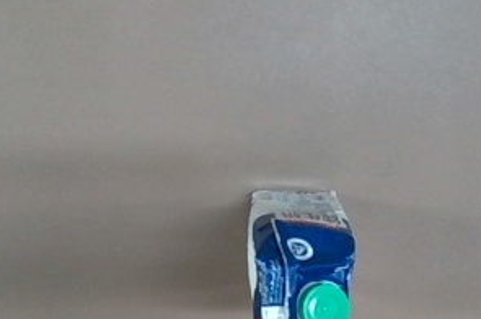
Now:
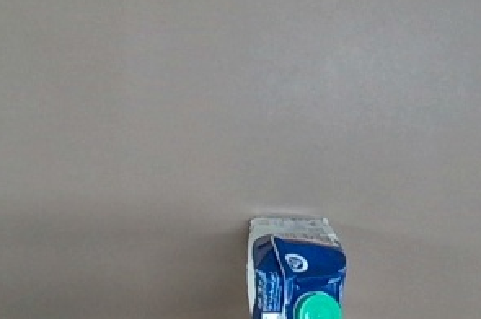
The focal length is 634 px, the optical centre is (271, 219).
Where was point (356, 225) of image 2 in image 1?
[366, 197]
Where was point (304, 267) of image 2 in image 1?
[308, 254]
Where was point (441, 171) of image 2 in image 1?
[459, 139]
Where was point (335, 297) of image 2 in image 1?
[342, 286]
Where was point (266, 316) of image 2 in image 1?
[266, 309]
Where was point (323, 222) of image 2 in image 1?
[331, 195]
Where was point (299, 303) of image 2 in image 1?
[302, 295]
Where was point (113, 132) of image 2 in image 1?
[100, 99]
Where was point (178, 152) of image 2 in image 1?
[172, 120]
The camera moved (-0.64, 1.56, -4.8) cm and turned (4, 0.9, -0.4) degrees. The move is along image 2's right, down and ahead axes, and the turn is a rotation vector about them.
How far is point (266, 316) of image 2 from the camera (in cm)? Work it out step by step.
Same point in image 1: (266, 309)
Lens distortion: small
Corrected for the turn = (266, 309) rotated by (-4, -0.9, 0.4) degrees = (255, 355)
Parallax in y = 355 − 316 = 39 px
Pixels from centre = 355 − 219 = 136 px
Depth = (focal length × move down − pixels from centre × move ahead) ÷ parallax = (634 × 1.56 − 136 × (-4.8)) ÷ 39 = (989.04 − (-652.8)) ÷ 39 = 1641.84 ÷ 39 = 42.1 cm
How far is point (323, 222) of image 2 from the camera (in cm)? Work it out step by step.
Same point in image 1: (331, 195)
Lens distortion: small
Corrected for the turn = (331, 195) rotated by (-4, -0.9, 0.4) degrees = (321, 240)
Parallax in y = 240 − 222 = 18 px
Pixels from centre = 240 − 219 = 21 px
Depth = (focal length × move down − pixels from centre × move ahead) ÷ parallax = (634 × 1.56 − 21 × (-4.8)) ÷ 18 = (989.04 − (-100.8)) ÷ 18 = 1089.84 ÷ 18 = 60.5 cm
